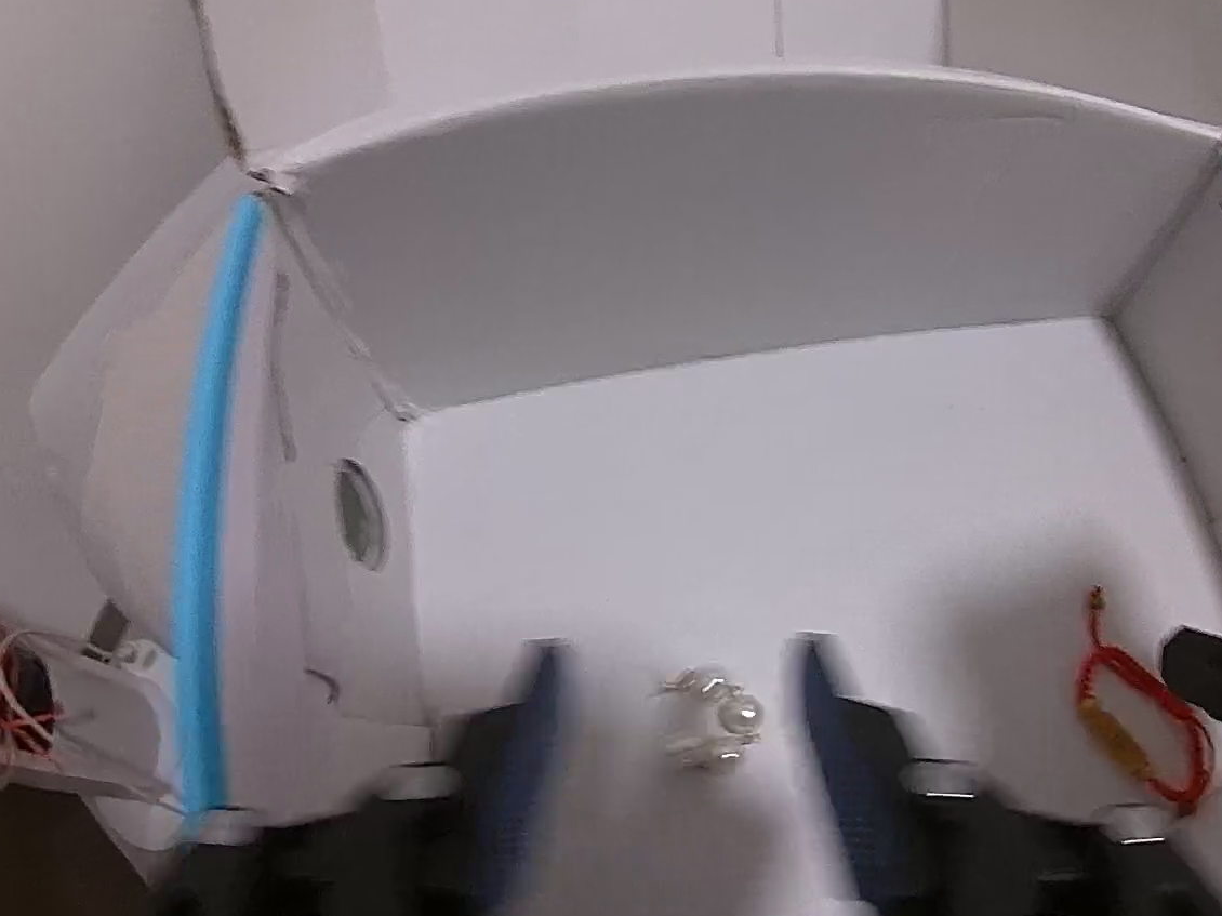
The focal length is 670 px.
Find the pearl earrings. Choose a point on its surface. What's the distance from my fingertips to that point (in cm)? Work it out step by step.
Where the fingertips would meet: at (676, 675), depth ≈ 13.1 cm
Pearl earrings: at (712, 721), depth ≈ 19.8 cm
Forward = object depth - fingertip depth = 19.8 - 13.1 = 6.7 cm
Right of the fingertips ≈ 1.1 cm
Down from the fingertips ≈ 3.3 cm
Distance = sqrt(forward^2 + right^2 + down^2) = sqrt(6.7^2 + 1.1^2 + 3.3^2) = 7.5 cm
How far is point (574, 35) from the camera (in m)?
0.302
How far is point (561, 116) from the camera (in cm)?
14.2
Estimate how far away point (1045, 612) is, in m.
0.213
